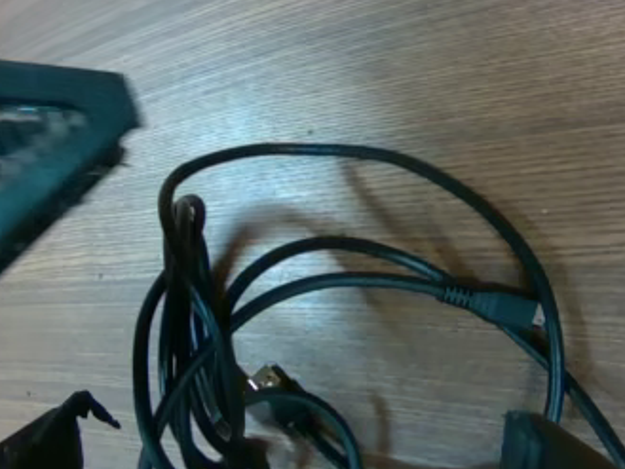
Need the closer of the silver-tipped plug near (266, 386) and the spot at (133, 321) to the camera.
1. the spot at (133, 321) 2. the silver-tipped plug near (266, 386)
2. the silver-tipped plug near (266, 386)
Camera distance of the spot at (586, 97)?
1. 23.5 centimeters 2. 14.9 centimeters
1. 23.5 centimeters
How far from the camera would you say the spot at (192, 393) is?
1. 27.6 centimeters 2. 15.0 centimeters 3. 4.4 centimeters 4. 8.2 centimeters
1. 27.6 centimeters
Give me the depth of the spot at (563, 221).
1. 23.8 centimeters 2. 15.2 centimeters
1. 23.8 centimeters
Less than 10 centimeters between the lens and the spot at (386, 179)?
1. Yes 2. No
2. No
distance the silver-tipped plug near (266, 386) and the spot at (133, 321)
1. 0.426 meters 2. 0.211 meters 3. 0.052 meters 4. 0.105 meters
4. 0.105 meters
